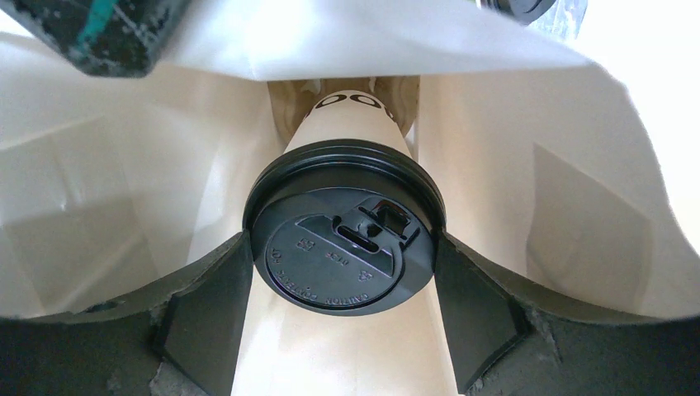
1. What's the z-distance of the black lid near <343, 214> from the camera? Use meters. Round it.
Maybe 0.13 m.
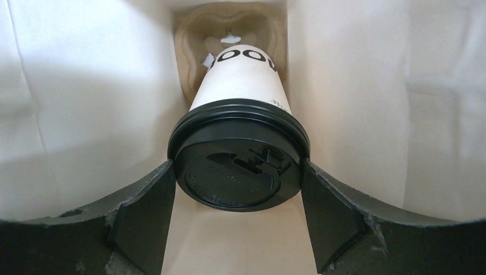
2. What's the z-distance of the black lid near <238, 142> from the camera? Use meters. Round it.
Maybe 0.12 m.
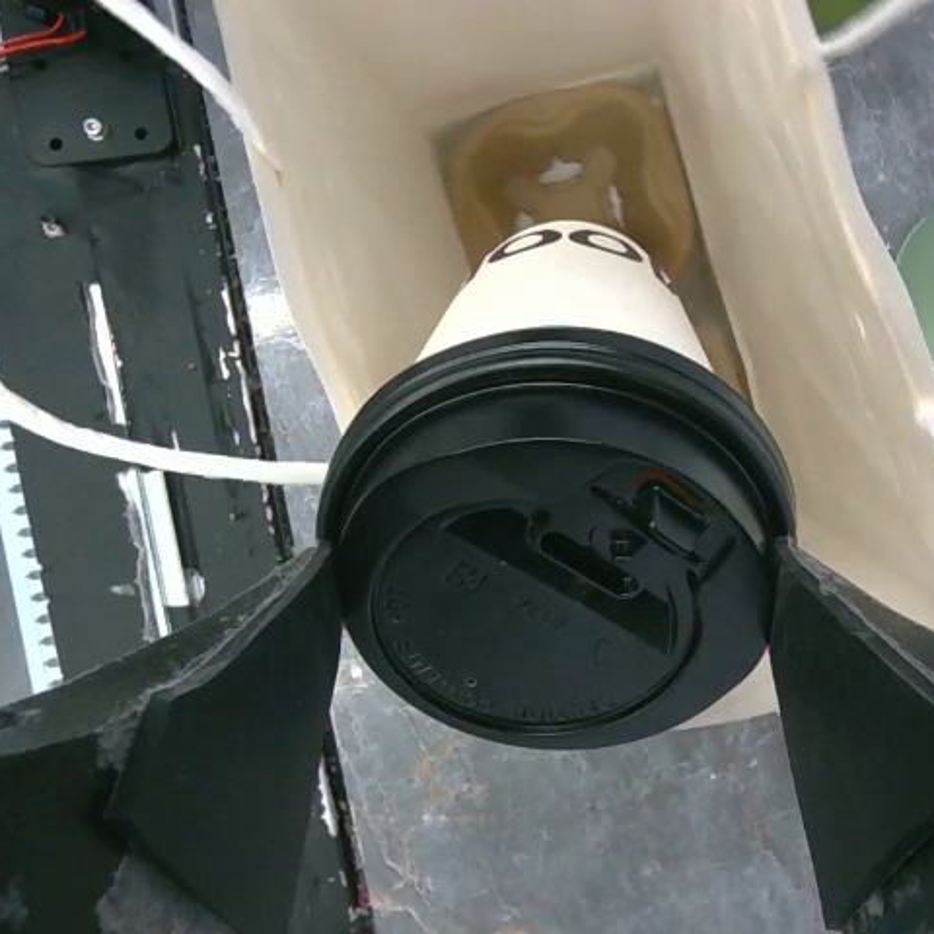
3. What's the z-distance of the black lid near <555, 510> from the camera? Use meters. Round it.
Maybe 0.13 m.
